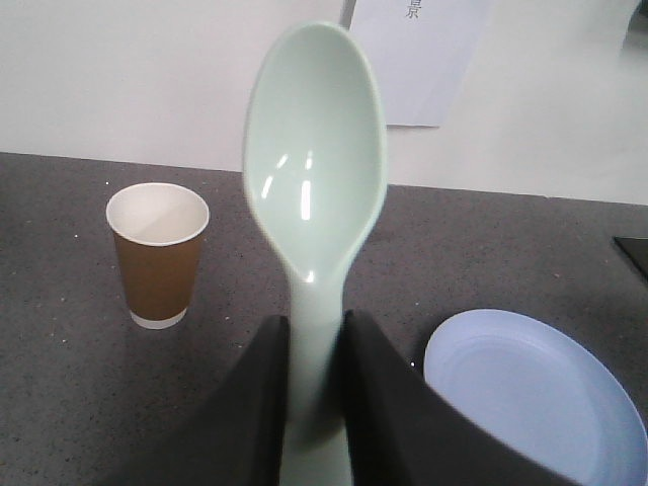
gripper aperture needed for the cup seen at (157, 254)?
7.7 centimeters
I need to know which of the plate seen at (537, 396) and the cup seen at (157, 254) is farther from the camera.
the plate
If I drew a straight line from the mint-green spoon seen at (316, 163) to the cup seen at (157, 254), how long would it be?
32.7 centimeters
